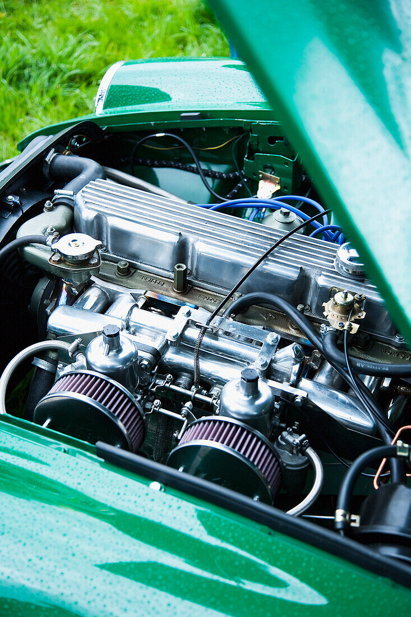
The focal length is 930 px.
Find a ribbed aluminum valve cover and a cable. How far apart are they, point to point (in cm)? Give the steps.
Ribbed aluminum valve cover: at (215, 248), depth ≈ 150.7 cm
Cable: at (234, 290), depth ≈ 144.3 cm
Gap across the image ≈ 7.4 cm
Depth gap = 150.7 - 144.3 = 6.4 cm
Distance = √(gap across the image² + depth gap²) = √(7.4² + 6.4²) = 9.8 cm
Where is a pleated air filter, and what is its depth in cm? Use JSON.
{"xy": [229, 457], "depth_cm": 122.1}
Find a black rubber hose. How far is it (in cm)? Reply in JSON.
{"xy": [355, 475], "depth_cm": 114.3}
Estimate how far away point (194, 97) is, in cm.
188.9
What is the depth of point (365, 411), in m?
1.352
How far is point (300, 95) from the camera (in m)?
1.079
